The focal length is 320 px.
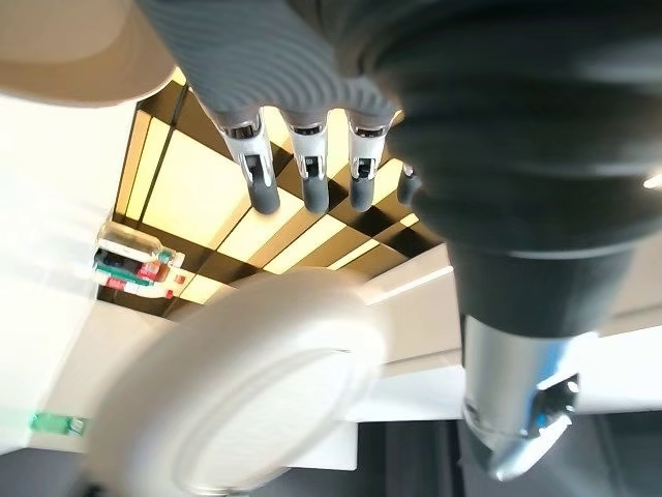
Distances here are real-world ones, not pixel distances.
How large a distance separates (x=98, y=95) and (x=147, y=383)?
18.1 cm

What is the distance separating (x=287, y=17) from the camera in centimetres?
6.2

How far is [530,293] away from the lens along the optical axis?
0.069 m

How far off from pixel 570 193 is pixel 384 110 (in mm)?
69

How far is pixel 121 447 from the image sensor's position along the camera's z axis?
15.7 cm

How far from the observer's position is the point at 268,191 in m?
0.156

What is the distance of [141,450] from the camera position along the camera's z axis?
0.156 meters

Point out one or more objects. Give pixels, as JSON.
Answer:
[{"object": "raised plate", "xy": [249, 403]}]

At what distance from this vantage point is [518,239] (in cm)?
6.1

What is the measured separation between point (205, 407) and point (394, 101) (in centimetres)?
15.6

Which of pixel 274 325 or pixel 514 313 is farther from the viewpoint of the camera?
pixel 274 325

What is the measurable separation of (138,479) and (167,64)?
245mm

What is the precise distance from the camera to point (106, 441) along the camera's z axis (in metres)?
0.160

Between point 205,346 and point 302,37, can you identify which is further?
point 205,346

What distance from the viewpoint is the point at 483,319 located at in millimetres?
81

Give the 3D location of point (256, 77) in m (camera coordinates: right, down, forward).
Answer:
(-0.020, -0.046, 0.079)

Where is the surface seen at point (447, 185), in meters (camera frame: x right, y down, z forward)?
(0.021, -0.016, 0.064)
